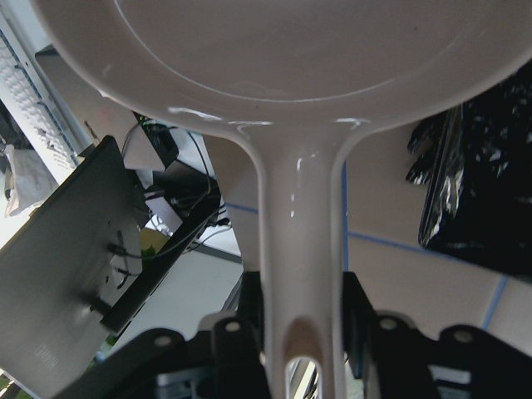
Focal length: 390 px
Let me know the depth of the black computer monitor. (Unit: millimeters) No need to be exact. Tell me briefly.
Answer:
Roughly 834 millimetres from the viewpoint.
